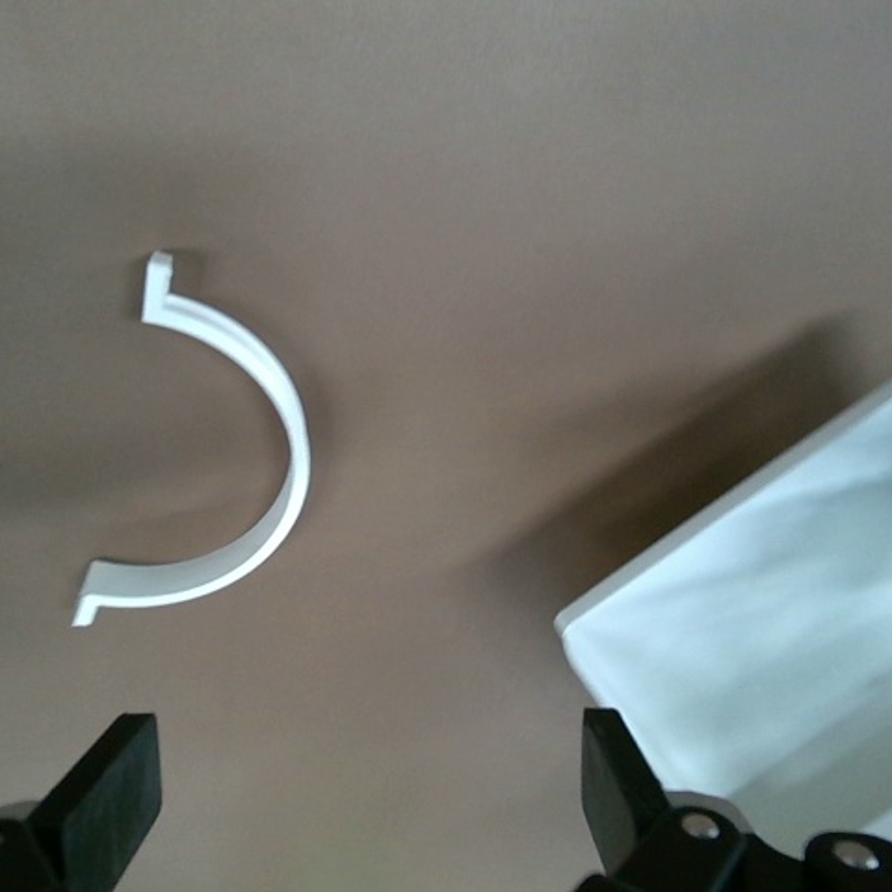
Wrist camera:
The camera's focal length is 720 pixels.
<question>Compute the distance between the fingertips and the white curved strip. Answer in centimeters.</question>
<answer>about 25.3 cm</answer>
